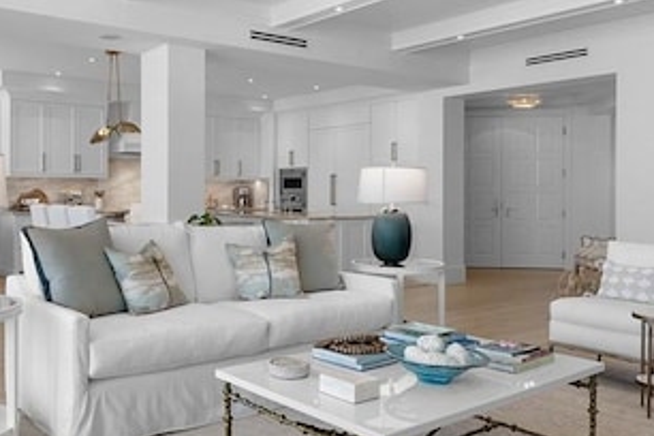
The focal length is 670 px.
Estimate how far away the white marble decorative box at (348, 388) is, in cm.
231.6
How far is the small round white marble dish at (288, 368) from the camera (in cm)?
256.1
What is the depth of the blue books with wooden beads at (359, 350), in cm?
266.8
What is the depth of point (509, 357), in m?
2.668
